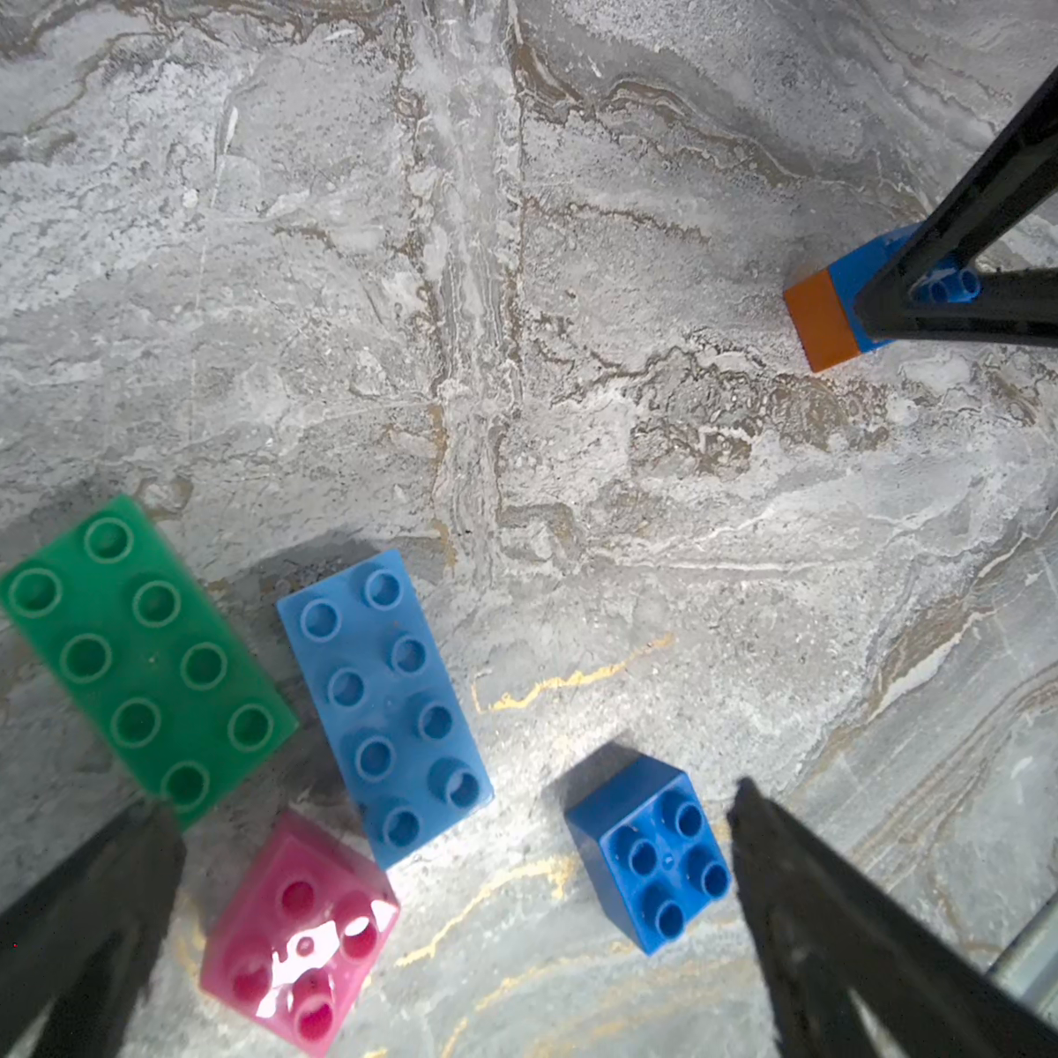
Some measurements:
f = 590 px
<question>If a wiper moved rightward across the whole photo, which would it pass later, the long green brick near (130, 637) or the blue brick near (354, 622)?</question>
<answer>The blue brick.</answer>
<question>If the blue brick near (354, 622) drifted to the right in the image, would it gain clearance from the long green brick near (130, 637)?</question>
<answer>Yes.</answer>
